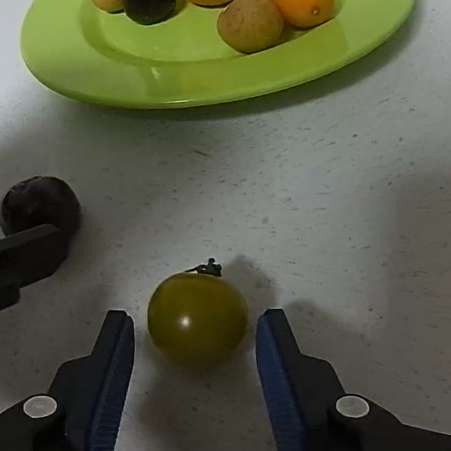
[request] Which thirds line could the dark round fruit at column 40, row 203 reach without crossing the centre of the frame: left or right?
[reply] left
[request] From the camera's view, does putting your hand on the left side of the dark round fruit at column 40, row 203 and pushing move the dark round fruit at column 40, row 203 toward the green tomato at column 197, row 326?
[reply] yes
